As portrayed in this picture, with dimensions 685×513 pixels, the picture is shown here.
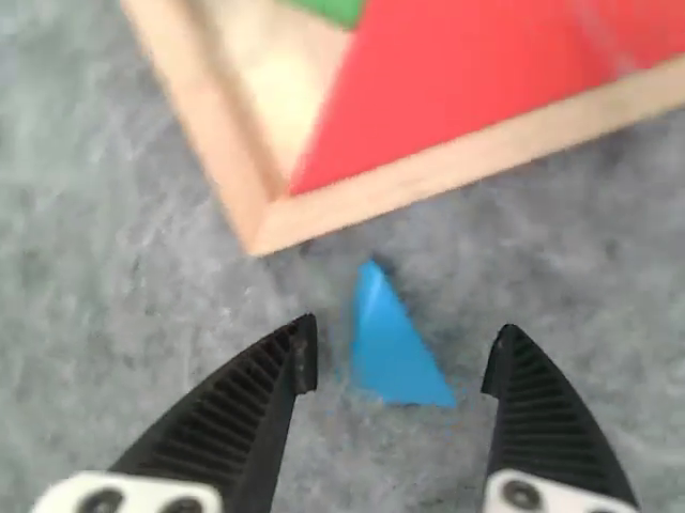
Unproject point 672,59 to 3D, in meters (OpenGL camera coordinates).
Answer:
(0.069, 0.039, -0.100)

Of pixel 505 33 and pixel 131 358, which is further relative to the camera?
pixel 131 358

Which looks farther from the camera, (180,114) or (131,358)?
(131,358)

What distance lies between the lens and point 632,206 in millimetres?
121

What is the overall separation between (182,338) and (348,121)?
67 mm

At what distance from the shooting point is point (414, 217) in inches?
4.59

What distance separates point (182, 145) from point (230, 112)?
16 mm

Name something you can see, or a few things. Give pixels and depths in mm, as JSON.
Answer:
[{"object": "small light-blue triangle", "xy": [391, 348], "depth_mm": 118}, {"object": "red triangle", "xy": [482, 75], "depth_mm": 98}, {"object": "square wooden tray", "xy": [428, 176], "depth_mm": 103}]

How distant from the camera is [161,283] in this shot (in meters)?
0.115

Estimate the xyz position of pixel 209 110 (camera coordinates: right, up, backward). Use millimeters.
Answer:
(-25, 27, -94)

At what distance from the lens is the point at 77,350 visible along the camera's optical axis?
119 millimetres

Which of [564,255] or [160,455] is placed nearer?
[160,455]

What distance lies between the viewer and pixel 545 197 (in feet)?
0.386

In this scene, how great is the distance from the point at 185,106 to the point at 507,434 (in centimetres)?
8.5

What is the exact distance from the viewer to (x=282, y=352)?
0.362 feet

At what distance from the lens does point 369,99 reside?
0.098 metres

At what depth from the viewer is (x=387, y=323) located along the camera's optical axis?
0.115 metres
